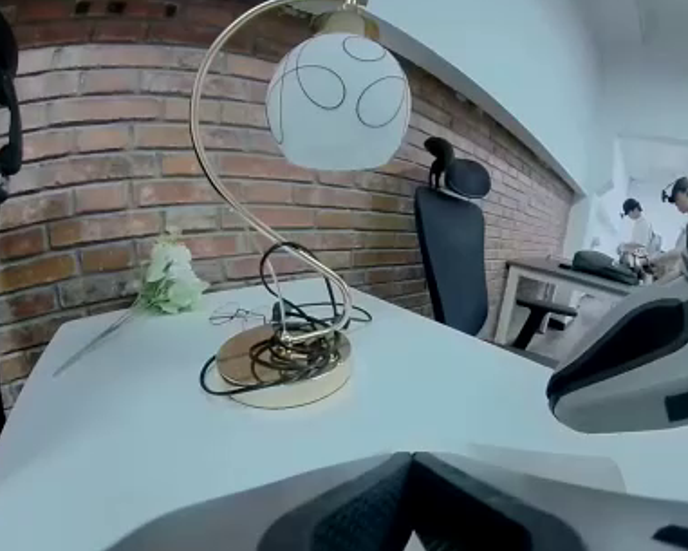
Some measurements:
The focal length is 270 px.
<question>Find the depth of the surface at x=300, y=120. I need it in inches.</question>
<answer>8.3 in.</answer>
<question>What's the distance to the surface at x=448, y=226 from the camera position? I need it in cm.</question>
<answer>76.8 cm.</answer>
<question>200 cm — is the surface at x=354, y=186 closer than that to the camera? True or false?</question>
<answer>True.</answer>
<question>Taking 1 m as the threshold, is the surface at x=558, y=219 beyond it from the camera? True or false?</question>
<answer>True.</answer>
